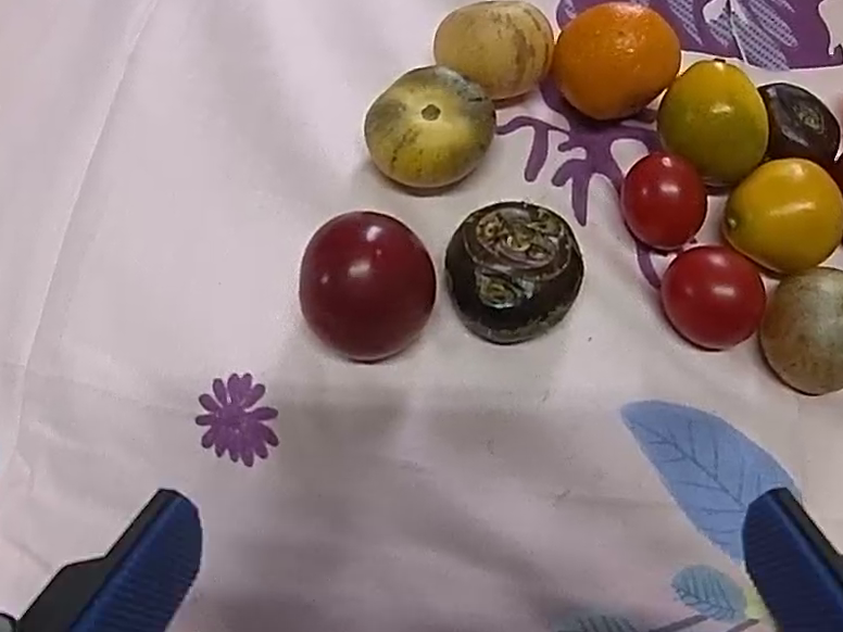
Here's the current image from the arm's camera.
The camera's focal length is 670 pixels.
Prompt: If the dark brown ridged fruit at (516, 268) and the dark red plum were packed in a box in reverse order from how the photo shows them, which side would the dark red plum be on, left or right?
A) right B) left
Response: A

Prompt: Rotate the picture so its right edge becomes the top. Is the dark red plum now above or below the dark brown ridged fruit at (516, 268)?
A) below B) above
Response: A

